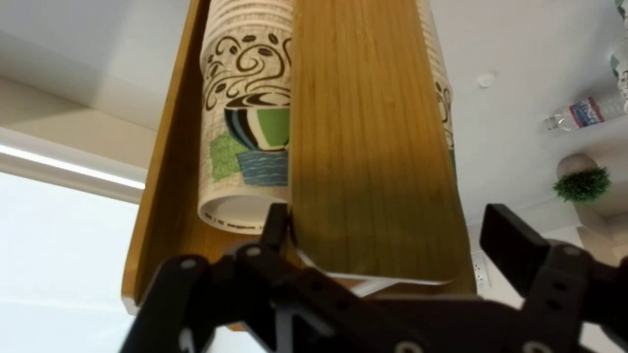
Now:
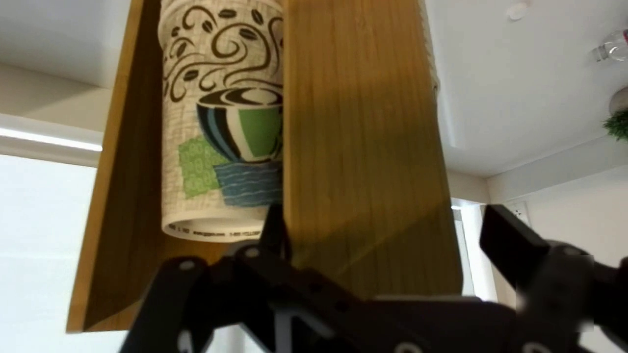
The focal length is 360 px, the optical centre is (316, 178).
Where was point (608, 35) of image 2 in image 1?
[556, 109]
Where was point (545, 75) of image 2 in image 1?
[506, 138]
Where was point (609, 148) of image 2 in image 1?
[558, 209]
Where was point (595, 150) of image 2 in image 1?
[545, 210]
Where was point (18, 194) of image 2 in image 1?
out of view
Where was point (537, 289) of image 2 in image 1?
on the gripper
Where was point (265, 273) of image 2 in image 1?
on the gripper
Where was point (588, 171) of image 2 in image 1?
[541, 229]
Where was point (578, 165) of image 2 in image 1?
[531, 224]
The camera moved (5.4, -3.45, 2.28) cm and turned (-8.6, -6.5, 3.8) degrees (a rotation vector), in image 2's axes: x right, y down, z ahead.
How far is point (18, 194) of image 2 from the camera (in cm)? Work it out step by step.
Same point in image 1: out of view, so can't triangulate
Depth by eye ≈ 71.1 cm
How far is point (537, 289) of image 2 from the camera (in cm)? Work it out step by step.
Same point in image 1: it moves with the camera, so can't triangulate
Depth by eye ≈ 9.2 cm
